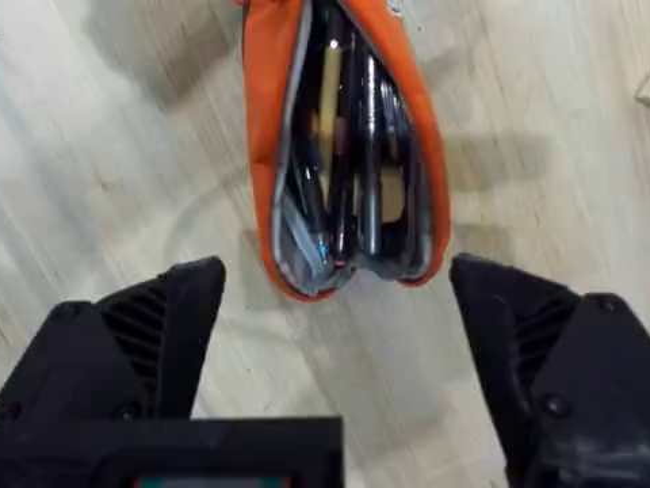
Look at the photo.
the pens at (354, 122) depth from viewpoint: 29.1 cm
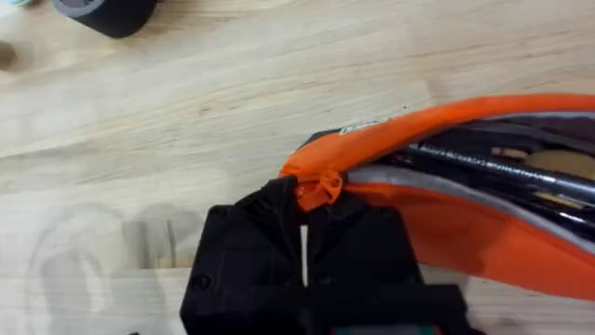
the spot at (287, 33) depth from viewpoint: 30.0 cm
